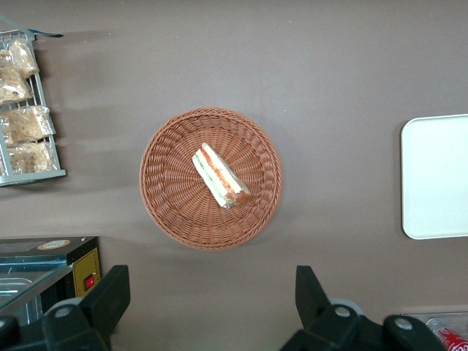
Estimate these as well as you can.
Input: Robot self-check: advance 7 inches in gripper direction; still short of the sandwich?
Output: yep
